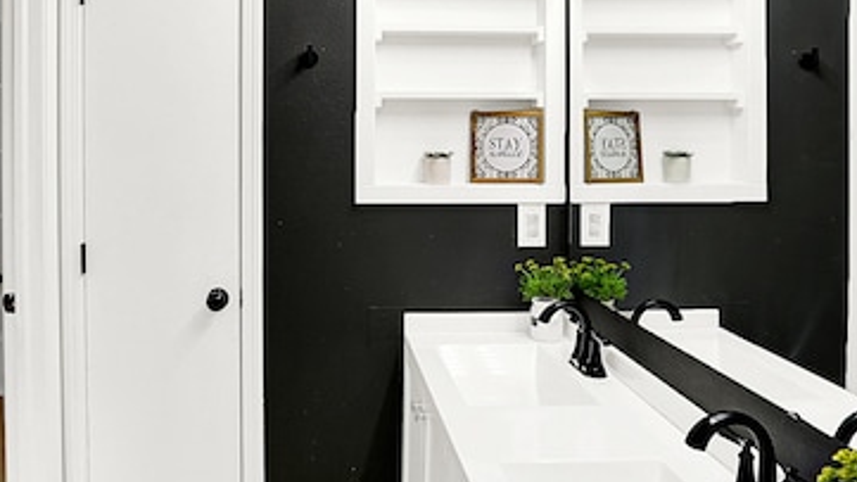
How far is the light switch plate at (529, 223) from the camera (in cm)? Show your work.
Edge pixels: (531, 203), (531, 248)
Actual span ≈ 14.4 cm
Span in pixels = 248 - 203 = 45 px
Focal length ≈ 760 px
Distance from the camera = focal length * actual span / span in pixels = 760 * 14.4 / 45 = 243.2 cm
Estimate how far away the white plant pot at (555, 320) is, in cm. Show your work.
Edge pixels: (550, 299), (550, 342)
Actual span ≈ 12.8 cm
Span in pixels = 342 - 299 = 43 px
Distance from the camera = focal length * actual span / span in pixels = 760 * 12.8 / 43 = 226.2 cm
